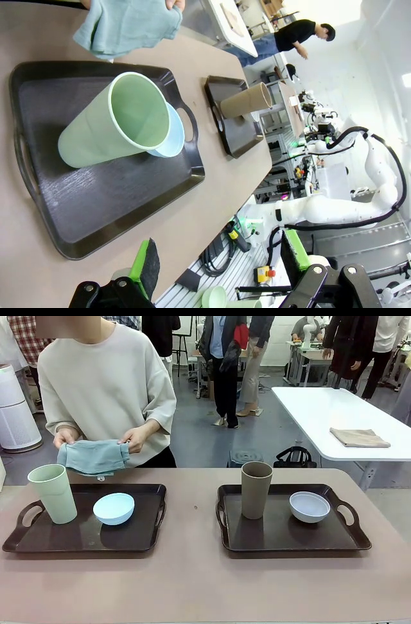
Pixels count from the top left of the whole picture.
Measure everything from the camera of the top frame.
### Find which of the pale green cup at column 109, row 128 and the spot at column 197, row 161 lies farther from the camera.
The spot at column 197, row 161

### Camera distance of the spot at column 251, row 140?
~983 millimetres

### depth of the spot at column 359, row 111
~4215 millimetres

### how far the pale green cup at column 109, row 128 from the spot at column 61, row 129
~153 millimetres

